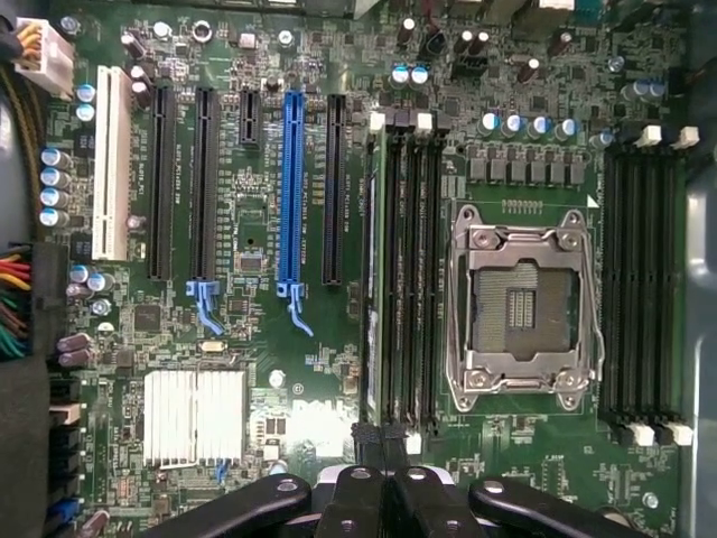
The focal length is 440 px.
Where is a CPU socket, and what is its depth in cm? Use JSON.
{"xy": [523, 333], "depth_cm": 22.2}
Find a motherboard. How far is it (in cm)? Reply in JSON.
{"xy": [404, 215], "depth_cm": 21.8}
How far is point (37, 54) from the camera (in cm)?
18.1
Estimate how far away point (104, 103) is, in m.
0.194
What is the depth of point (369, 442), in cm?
12.8
